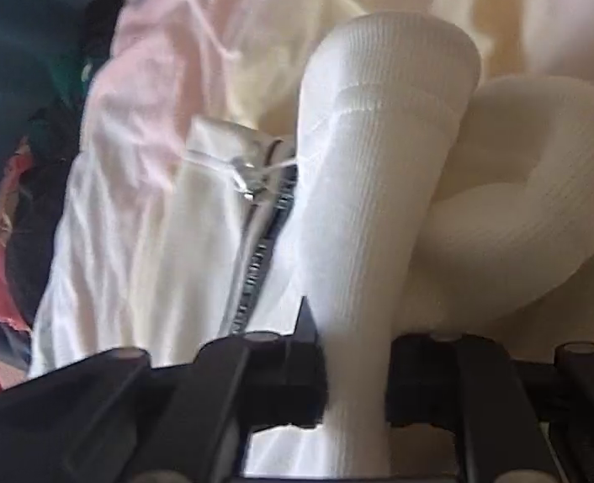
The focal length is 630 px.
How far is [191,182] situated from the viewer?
36.9cm

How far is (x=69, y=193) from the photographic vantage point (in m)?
0.57

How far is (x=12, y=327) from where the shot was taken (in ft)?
4.29

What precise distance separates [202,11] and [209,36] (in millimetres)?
28

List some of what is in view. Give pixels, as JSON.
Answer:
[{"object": "cuffed leg", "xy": [377, 159]}]

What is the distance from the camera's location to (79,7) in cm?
138.4

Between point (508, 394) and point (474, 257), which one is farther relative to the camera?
point (474, 257)

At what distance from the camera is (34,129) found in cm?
134.4

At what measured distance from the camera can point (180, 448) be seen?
2.69 inches

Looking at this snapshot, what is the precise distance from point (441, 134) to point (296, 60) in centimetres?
20.3

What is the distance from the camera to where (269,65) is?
320 mm

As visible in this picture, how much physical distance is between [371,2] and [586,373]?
0.21m

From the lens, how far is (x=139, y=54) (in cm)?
48.5

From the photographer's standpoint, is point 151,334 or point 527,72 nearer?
point 527,72

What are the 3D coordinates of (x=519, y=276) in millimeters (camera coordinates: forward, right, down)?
(107, 39, 7)

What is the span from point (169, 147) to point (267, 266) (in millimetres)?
189

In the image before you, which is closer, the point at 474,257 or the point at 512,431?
the point at 512,431

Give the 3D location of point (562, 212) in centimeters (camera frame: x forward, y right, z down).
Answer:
(10.2, 4.6, -0.4)
